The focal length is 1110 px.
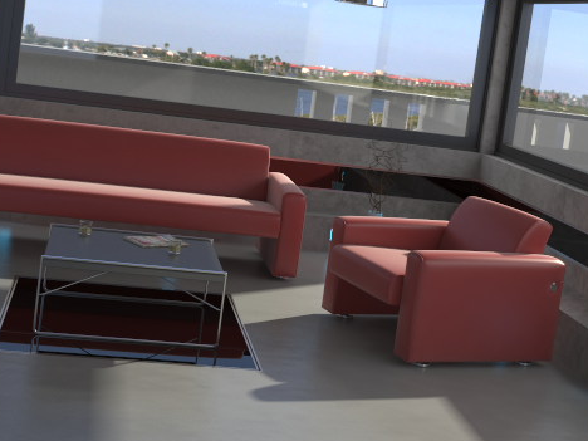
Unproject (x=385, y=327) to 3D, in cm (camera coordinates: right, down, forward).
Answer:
(59, 69, 730)

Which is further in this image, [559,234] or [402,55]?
[402,55]

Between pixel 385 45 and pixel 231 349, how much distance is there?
14.0 ft

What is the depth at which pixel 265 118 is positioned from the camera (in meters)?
9.69

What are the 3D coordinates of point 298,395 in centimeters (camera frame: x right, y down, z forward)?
(2, 88, 573)

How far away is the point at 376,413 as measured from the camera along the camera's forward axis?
5.60m

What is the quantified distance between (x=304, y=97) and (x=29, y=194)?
294 centimetres

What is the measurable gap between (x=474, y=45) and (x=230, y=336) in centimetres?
445

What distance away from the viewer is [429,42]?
32.3 ft

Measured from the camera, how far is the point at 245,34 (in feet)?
31.4

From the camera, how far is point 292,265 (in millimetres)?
8188

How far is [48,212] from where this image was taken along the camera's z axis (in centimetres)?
777

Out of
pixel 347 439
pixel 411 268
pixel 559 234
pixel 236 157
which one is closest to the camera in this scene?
pixel 347 439

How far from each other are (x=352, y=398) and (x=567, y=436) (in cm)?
109

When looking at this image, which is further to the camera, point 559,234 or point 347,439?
point 559,234

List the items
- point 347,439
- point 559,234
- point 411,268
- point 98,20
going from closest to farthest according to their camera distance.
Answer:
point 347,439 → point 411,268 → point 559,234 → point 98,20

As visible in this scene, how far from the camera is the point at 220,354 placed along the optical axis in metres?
6.24

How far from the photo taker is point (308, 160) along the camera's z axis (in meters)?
9.72

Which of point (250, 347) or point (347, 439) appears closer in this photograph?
point (347, 439)

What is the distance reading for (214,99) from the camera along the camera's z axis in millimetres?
9645

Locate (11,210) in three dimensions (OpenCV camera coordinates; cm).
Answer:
(-194, -7, 773)

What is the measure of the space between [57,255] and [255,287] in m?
2.03

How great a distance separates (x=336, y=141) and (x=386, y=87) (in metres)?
0.69
